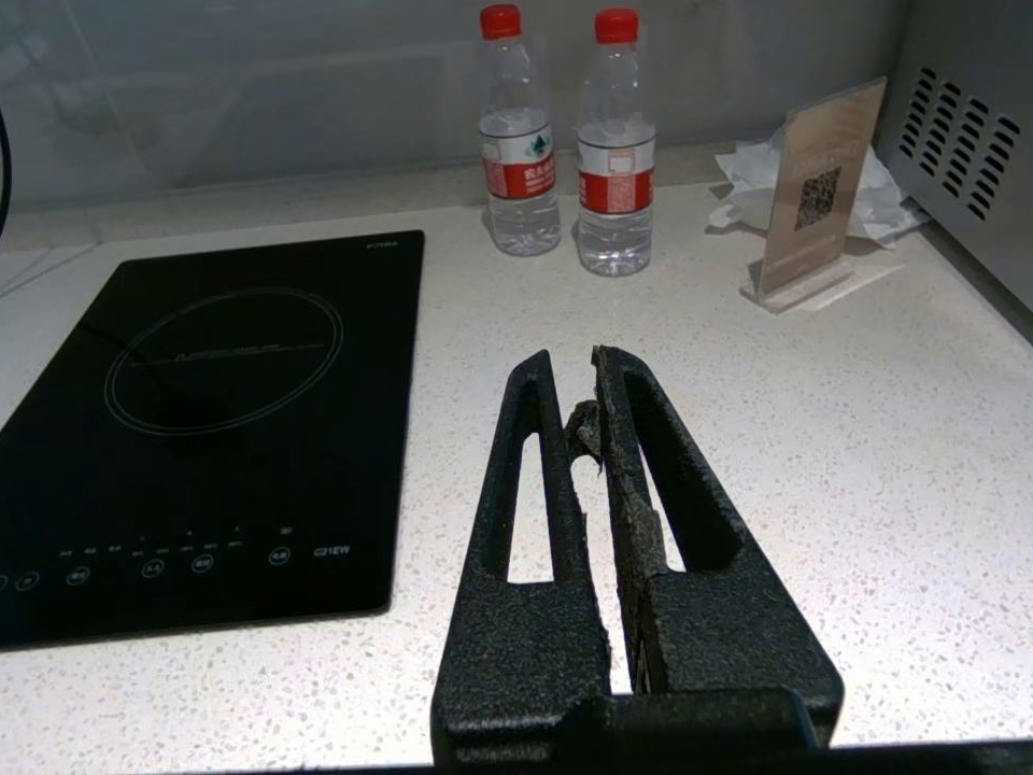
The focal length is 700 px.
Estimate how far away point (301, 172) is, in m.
0.735
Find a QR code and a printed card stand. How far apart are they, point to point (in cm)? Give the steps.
QR code: at (819, 186), depth: about 53.4 cm
Printed card stand: at (829, 127), depth: about 50.0 cm
Difference in the image plane: about 3.4 cm
Depth difference = 53.4 - 50.0 = 3.4 cm
Distance = sqrt(difference in the image plane^2 + depth difference^2) = sqrt(3.4^2 + 3.4^2) = 4.8 cm
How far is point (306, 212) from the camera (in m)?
0.740
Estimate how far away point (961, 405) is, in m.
0.475
